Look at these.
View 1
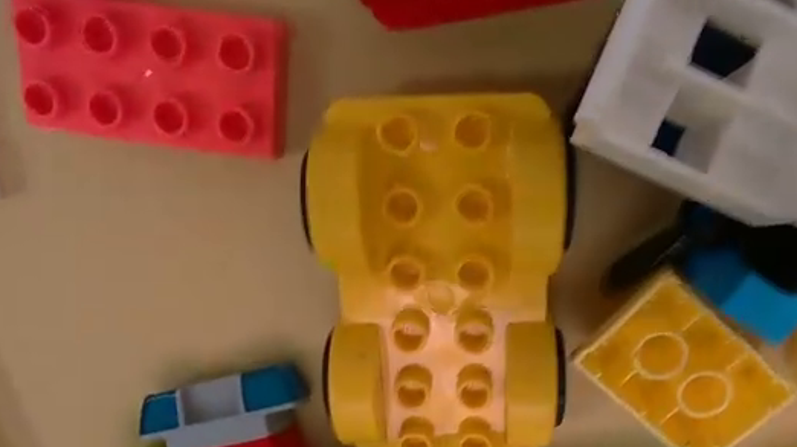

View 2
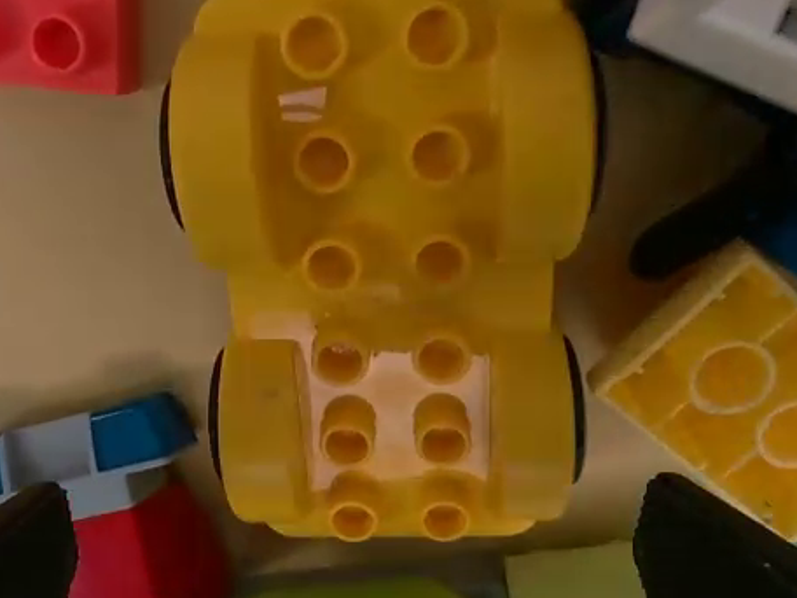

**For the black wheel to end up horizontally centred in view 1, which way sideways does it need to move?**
left

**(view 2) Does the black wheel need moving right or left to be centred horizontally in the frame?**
right

